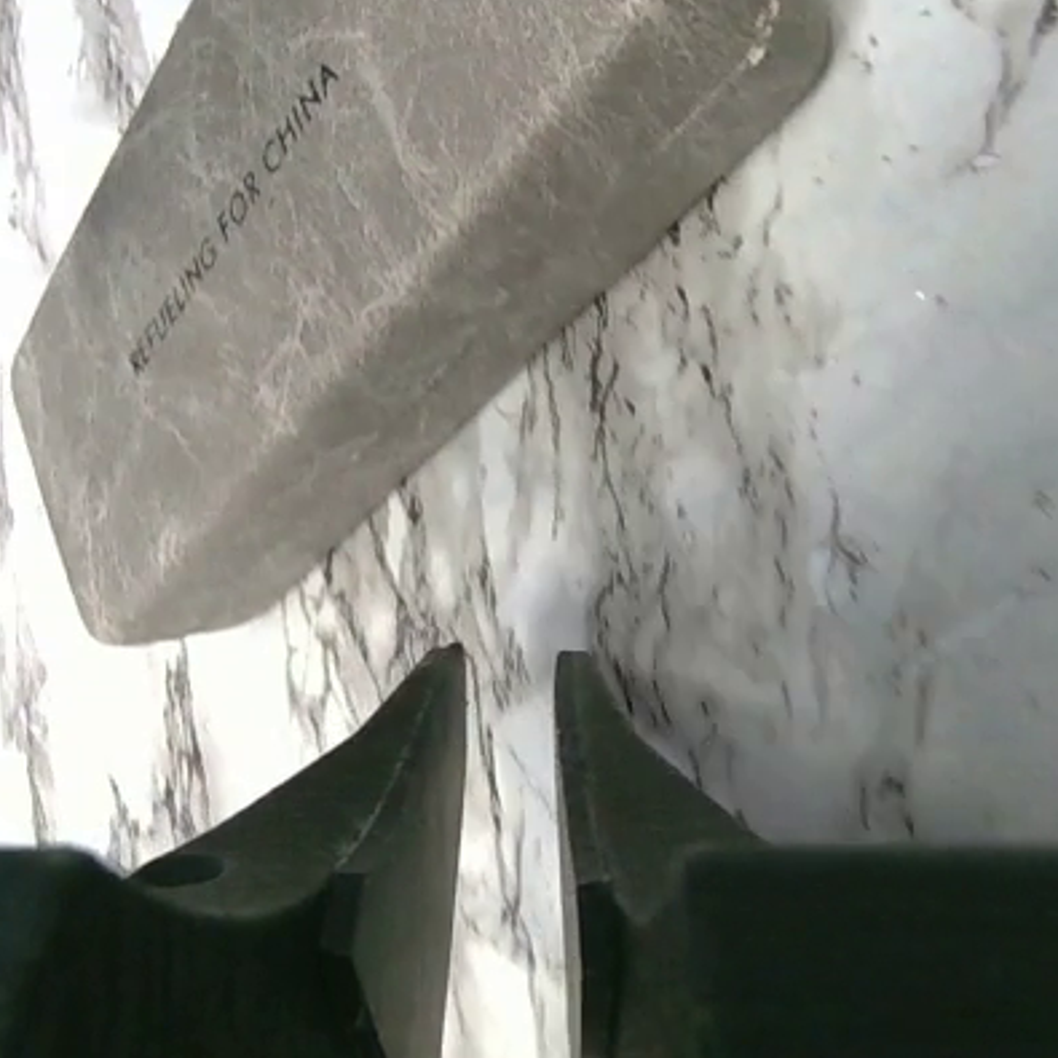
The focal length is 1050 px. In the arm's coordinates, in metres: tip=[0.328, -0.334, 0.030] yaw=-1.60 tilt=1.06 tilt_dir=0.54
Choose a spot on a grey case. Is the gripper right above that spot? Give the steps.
Grey case: at (432, 108)
Where the gripper would land: (571, 665)
Error right in the image ~ 0.013 m (measured in the arm's xy plane; from this camera angle, the point appears left of the landing spot)
Error up in the image ~ 0.070 m
Image right, in the arm's axes = (cos(yaw), sin(yaw)) = (cos(-1.60), sin(-1.60)) = (-0.029, -1.000)
Image up, in the arm's axes = (-sin(yaw), cos(yaw)) = (1.000, -0.029)
Move = error right * image right + error up * image up = 0.013 * (-0.029, -1.000) + 0.070 * (1.000, -0.029) = (0.070, -0.015) m
Target = tip + move = (0.328, -0.334) + (0.070, -0.015) = (0.398, -0.349) m
Distance to move = sqrt(0.070**2 + (-0.015)**2) = 0.072 m
Lined up (within 0.02 m)? 0.072 >= 0.02, so no
